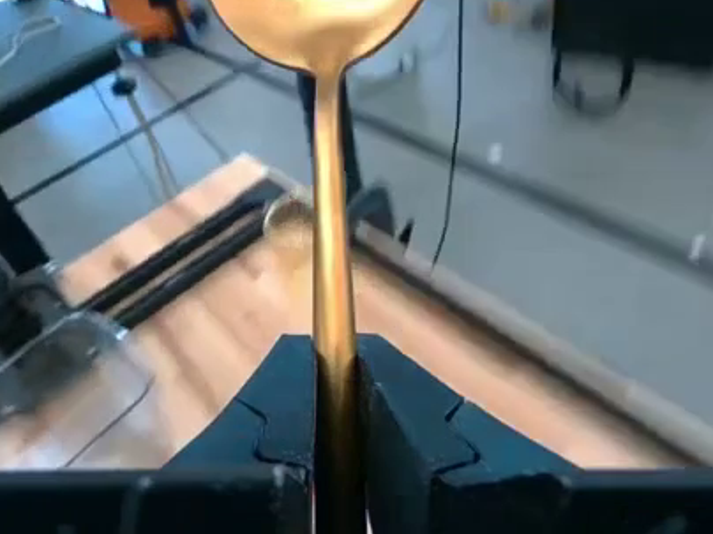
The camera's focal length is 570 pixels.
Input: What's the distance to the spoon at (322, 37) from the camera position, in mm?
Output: Approx. 133 mm
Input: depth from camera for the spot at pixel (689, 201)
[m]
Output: Approx. 1.870 m
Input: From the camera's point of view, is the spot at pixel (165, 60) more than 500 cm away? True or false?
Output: False
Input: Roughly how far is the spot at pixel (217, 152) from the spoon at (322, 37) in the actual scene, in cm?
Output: Approx. 247.9 cm
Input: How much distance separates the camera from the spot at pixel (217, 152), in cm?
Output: Approx. 249.1 cm
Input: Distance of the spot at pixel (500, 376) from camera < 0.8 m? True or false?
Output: True
